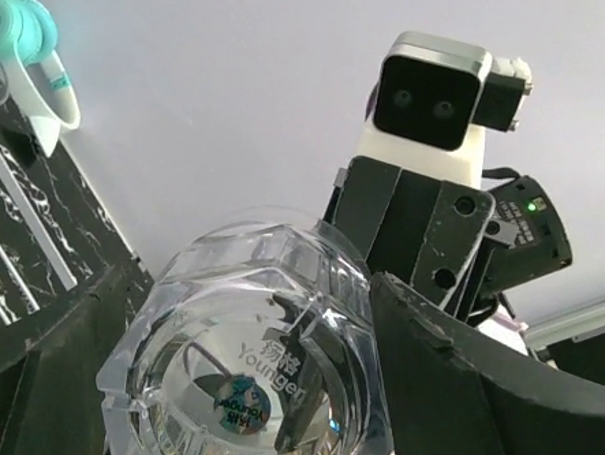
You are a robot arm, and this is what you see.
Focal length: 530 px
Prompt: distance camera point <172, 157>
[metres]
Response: 0.780 meters.

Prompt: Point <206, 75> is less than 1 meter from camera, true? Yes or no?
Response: Yes.

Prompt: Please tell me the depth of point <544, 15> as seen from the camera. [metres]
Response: 0.703 meters.

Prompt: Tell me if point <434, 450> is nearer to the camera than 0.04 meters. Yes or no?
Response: No.

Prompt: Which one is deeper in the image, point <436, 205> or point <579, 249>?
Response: Point <579, 249>.

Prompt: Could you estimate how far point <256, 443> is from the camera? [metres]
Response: 0.121 meters.

